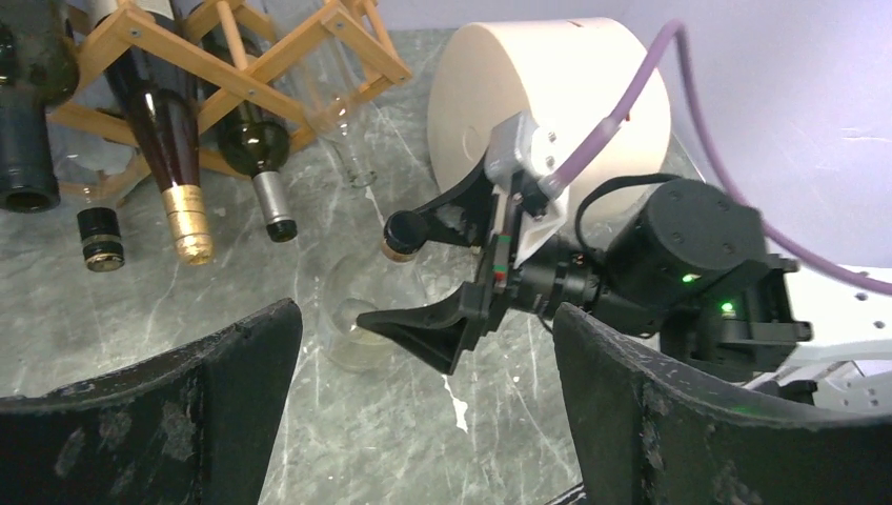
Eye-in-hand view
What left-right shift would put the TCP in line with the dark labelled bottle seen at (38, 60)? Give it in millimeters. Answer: Left: 252 mm.
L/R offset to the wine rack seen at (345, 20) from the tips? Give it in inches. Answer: Left: 3.2 in.
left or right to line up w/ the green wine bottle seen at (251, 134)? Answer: Left.
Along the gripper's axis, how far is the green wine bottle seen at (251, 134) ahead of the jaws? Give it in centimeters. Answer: Approx. 30.3 cm.
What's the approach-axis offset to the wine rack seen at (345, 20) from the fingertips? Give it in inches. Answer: Approx. 12.5 in.
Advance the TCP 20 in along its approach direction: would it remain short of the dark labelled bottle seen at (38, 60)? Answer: Nope.
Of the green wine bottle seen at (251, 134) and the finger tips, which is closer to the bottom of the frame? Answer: The finger tips.
